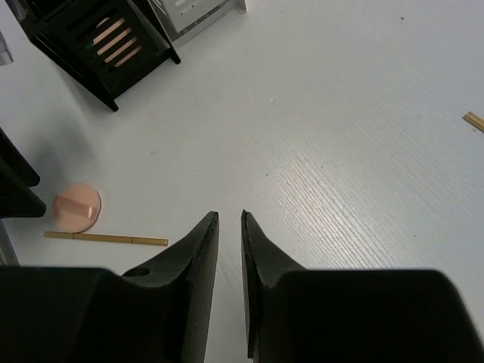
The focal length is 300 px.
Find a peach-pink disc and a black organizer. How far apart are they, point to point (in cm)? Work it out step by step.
Peach-pink disc: pixel (78, 204), depth ≈ 34.2 cm
Black organizer: pixel (104, 41), depth ≈ 31.0 cm
Gap in the image plane ≈ 18.0 cm
Depth gap = 34.2 - 31.0 = 3.2 cm
Distance = √(gap in the image plane² + depth gap²) = √(18.0² + 3.2²) = 18.3 cm
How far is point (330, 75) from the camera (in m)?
0.339
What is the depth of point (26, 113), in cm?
40.6
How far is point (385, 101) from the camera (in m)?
0.319
